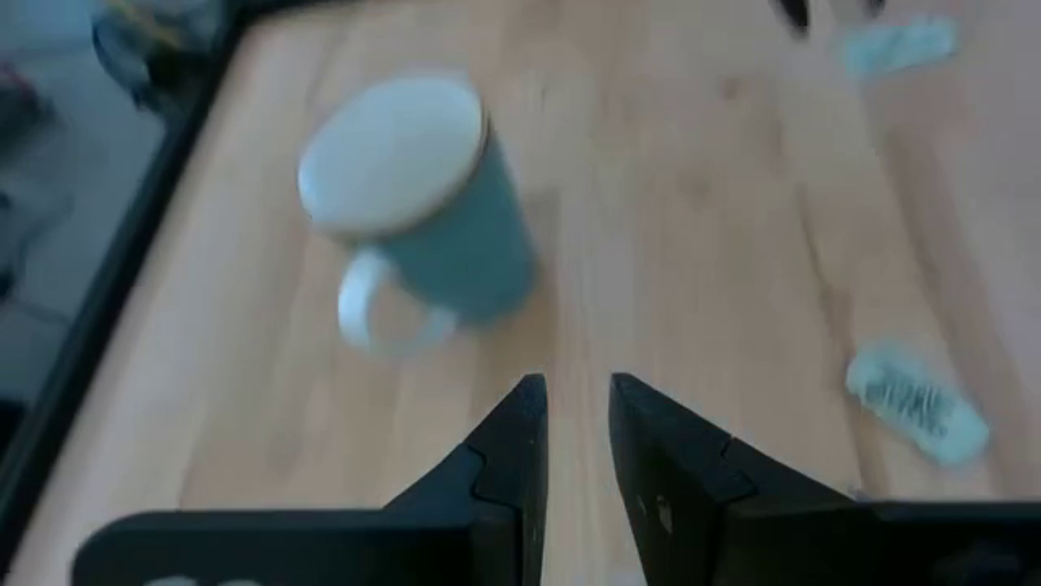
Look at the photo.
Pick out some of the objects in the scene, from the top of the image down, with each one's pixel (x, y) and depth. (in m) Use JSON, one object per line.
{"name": "light blue eraser", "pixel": [879, 49], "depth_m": 0.328}
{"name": "light blue mug", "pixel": [410, 170], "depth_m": 0.223}
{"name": "light blue eraser", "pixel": [888, 381], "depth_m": 0.240}

